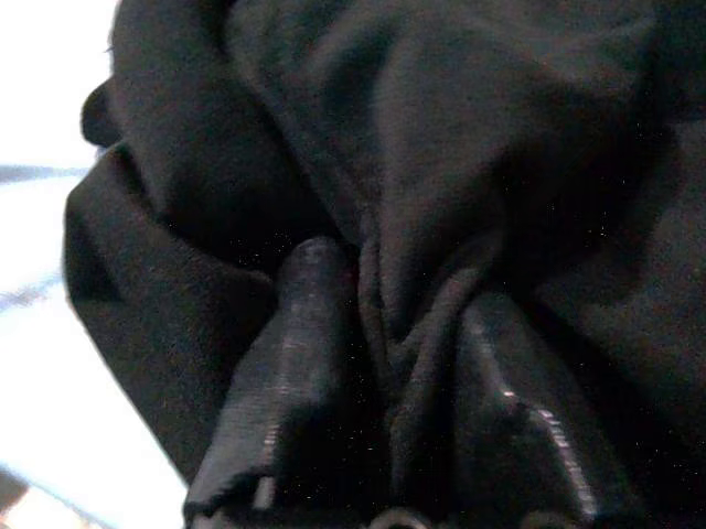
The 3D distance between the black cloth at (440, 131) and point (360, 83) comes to 0.019 m.
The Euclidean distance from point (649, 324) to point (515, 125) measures 0.042 m.
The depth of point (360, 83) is 0.080 m.
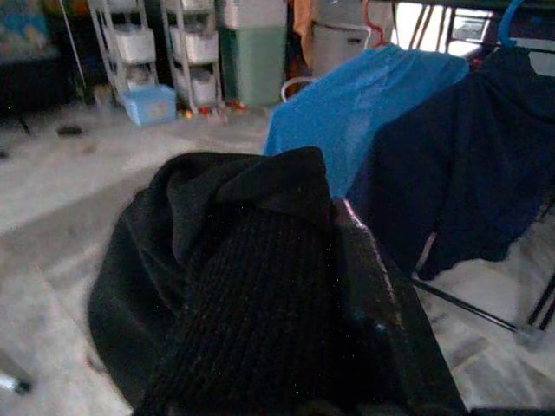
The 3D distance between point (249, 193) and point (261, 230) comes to 0.009 m.
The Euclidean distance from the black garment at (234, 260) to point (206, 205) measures 0.016 m.
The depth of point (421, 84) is 0.567 m.
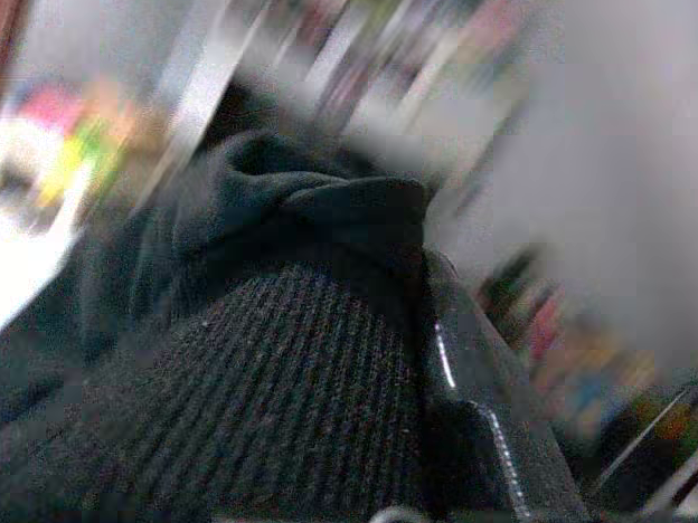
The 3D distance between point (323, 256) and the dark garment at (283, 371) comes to 0.021 m.
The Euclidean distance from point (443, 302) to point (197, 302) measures 0.042 m.
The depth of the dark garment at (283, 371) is 0.058 m.
